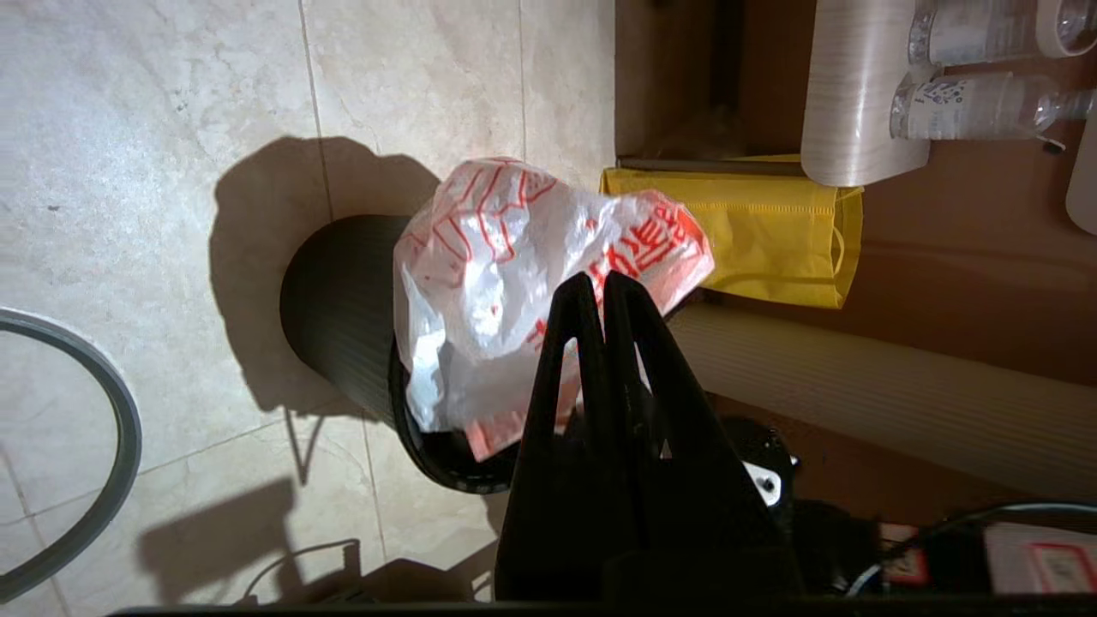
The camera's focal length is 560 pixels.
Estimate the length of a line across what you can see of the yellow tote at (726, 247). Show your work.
Real span ≈ 18.9 cm
Endpoints: (722, 293), (735, 172)
Span in the image = sqrt((735 - 722)^2 + (293 - 172)^2) = 122 px
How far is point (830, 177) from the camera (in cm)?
65.8
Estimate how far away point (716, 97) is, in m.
1.12
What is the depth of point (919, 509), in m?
1.00
